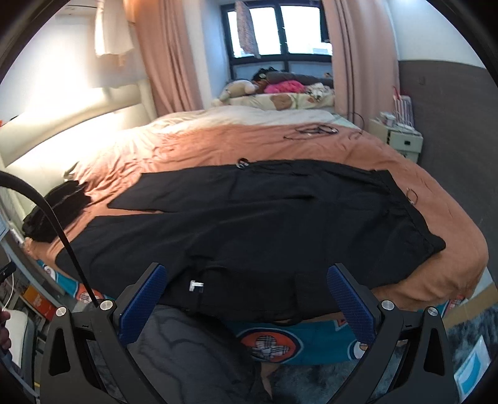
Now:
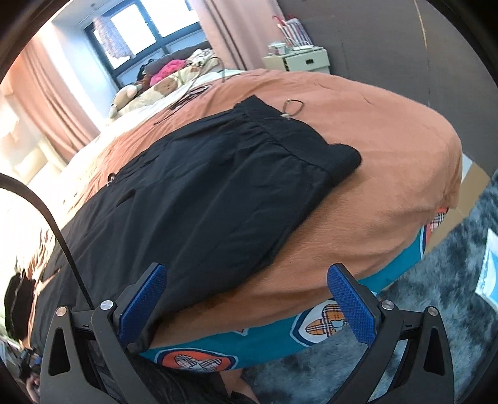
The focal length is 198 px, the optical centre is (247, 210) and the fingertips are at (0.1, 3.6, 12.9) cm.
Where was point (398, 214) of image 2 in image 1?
[448, 280]
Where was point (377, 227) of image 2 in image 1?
[439, 282]
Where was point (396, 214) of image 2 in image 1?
[447, 280]
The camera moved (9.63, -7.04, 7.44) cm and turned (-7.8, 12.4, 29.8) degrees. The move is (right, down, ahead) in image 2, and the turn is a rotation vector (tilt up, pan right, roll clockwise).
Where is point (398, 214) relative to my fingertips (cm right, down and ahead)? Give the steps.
Match in image 1: (448, 280)
Lens distortion: too large to triangulate
Estimated depth ≈ 18.4 cm
Right of the camera ≈ 18.0 cm
Down from the camera ≈ 0.4 cm
Offset = (right, down, depth) - fingertips = (18.0, 0.4, 18.4) - (0.1, 3.6, 12.9) = (17.9, -3.2, 5.5) cm
Between the fingers? no
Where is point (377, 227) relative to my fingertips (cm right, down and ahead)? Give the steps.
Match in image 1: (439, 282)
Lens distortion: too large to triangulate
Estimated depth ≈ 18.7 cm
Right of the camera ≈ 14.6 cm
Down from the camera ≈ 1.9 cm
Offset = (right, down, depth) - fingertips = (14.6, 1.9, 18.7) - (0.1, 3.6, 12.9) = (14.5, -1.7, 5.8) cm
Between the fingers? no
